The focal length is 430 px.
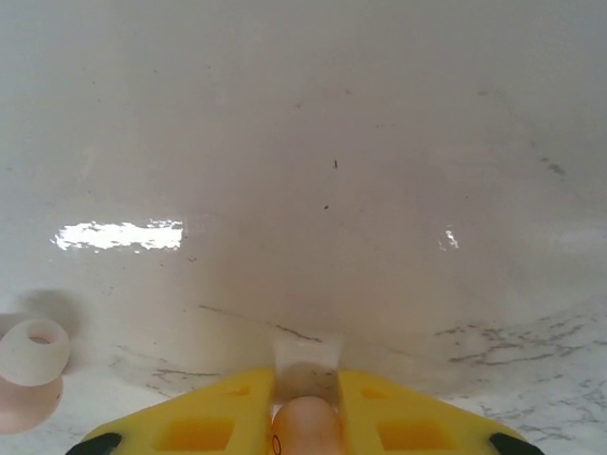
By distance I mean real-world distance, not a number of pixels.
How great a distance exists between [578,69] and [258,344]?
0.072m

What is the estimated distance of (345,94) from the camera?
6.2 centimetres

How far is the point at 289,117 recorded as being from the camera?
6.4 centimetres

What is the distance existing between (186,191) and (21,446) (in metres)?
0.086

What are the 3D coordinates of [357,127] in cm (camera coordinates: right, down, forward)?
(0.8, -1.5, 6.5)

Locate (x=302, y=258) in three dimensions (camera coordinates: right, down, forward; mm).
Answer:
(0, 5, 77)

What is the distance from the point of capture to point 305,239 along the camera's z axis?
75mm

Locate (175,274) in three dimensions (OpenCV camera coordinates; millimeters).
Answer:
(-24, 9, 79)

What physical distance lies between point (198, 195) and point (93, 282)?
0.029 m

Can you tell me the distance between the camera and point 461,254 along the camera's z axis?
0.248 ft

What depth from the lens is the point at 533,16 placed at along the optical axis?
0.185ft

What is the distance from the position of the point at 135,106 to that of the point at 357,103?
33 millimetres

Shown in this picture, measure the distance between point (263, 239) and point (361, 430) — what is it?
0.113ft

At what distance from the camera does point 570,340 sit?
0.279ft

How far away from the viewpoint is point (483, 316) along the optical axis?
3.24 inches

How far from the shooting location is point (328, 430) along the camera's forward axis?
0.287 ft

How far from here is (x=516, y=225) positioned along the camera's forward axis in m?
0.072

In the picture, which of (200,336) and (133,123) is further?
(200,336)

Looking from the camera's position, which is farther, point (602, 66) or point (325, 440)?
point (325, 440)
